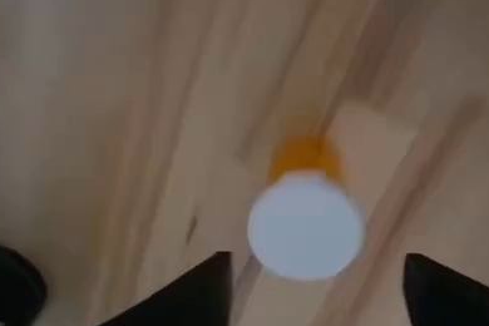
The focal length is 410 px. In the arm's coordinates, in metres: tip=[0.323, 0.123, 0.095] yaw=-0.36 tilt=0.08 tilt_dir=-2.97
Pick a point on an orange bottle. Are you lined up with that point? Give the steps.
Orange bottle: at (305, 220)
Going straight down, the gripper lands at: (325, 214)
Error right in the image ≈ -0.007 m
Error up in the image ≈ -0.002 m
Image right, in the arm's axes = (cos(yaw), sin(yaw)) = (cos(-0.36), sin(-0.36)) = (0.936, -0.352)
Image up, in the arm's axes = (-sin(yaw), cos(yaw)) = (0.352, 0.936)
Move = error right × image right + error up × image up = -0.007 × (0.936, -0.352) + (-0.002) × (0.352, 0.936) = (-0.007, 0.001) m
Target = tip + move = (0.323, 0.123) + (-0.007, 0.001) = (0.316, 0.124) m
Length of the move = √((-0.007)² + 0.001²) = 0.007 m
Lined up (within 0.02 m)? 0.007 < 0.02, so yes
